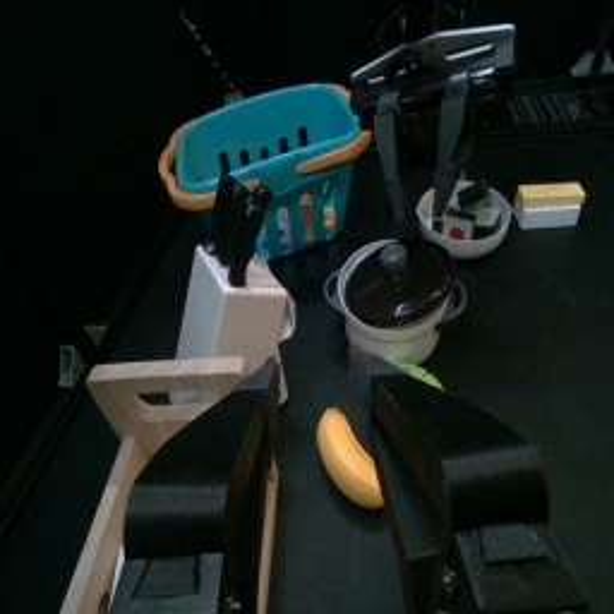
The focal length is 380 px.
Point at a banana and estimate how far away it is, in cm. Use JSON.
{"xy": [346, 461], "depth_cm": 29.5}
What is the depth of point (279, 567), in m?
0.285
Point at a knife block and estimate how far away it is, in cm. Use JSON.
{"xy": [250, 322], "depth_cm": 30.3}
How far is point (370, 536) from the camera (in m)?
0.288
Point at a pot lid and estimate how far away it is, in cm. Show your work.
Location: (396, 284)
Edges: (355, 313), (447, 252)
Size in pixels = √((447 − 355)² + (313 − 252)²) = 110 px
Real size ≈ 9.6 cm
Distance = focal length × real size ÷ size in pixels = 380 × 9.6 ÷ 110 = 33.2 cm
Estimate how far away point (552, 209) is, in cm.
44.7
